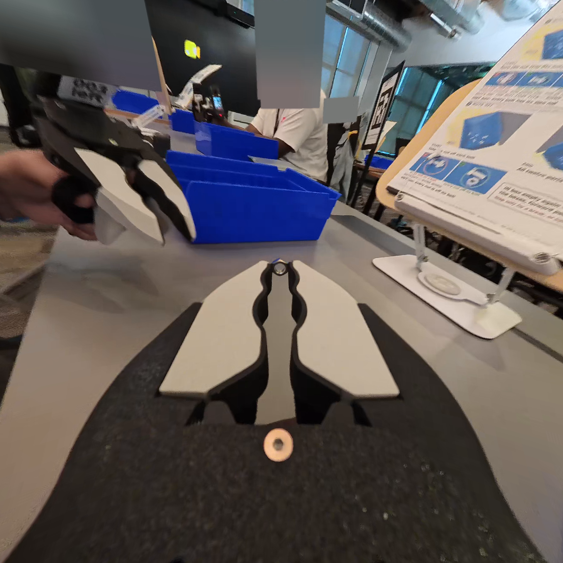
Operator: Work out how far the grey table at (x=476, y=381) is from the camera's viewpoint.
Robot: 0.268 m
Operator: What is the depth value of the instruction sheet at (x=487, y=146)?
Robot: 0.336 m
Operator: Can you tell how far the nut at (x=279, y=269) is from the camera?
Robot: 0.140 m
